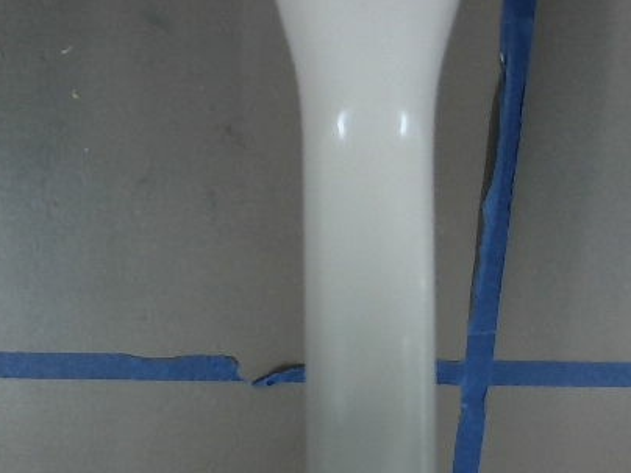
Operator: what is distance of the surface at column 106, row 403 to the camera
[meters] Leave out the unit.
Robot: 0.251
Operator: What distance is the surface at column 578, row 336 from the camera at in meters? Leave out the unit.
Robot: 0.248
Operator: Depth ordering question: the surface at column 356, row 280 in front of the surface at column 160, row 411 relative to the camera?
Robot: yes
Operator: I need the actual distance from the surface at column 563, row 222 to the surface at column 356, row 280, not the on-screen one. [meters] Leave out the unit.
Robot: 0.134
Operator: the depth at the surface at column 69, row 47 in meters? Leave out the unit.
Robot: 0.217
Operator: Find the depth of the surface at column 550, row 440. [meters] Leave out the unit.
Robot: 0.260
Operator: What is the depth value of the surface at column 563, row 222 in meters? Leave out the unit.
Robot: 0.236
